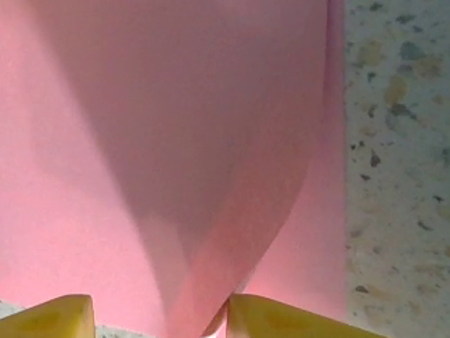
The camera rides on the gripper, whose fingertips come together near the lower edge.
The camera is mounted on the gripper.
The gripper is lined up with the paper @ <136, 60> once it moves 0 cm left and 3 cm up.
Projected onto the approach axis, the distance from the fingertips to the paper @ <136, 60> comes to 4 cm.
